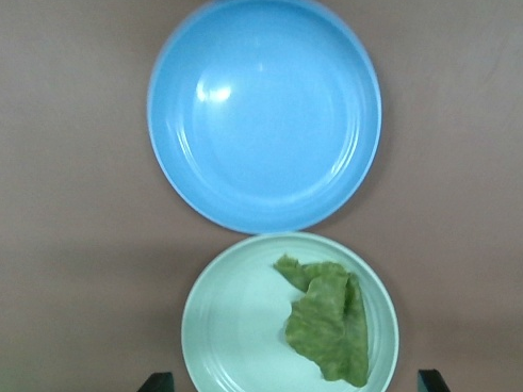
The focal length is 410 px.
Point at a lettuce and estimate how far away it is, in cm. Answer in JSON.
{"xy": [327, 321], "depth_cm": 38.7}
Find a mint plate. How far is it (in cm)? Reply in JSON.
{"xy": [235, 362], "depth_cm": 41.0}
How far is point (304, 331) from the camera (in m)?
0.40
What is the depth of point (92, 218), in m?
0.40
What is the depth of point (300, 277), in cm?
38.9
